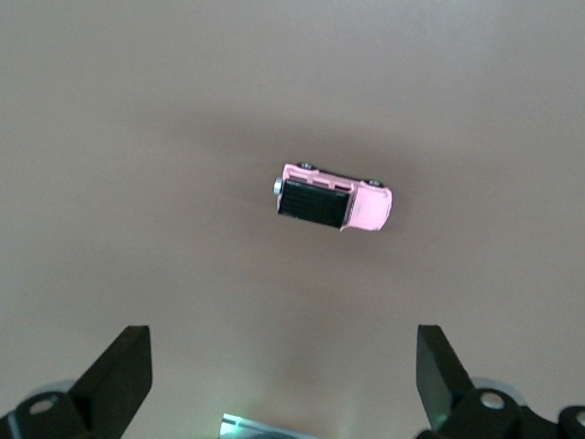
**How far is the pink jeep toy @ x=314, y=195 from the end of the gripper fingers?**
About 316 mm

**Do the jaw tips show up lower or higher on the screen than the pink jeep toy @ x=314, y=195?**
Lower

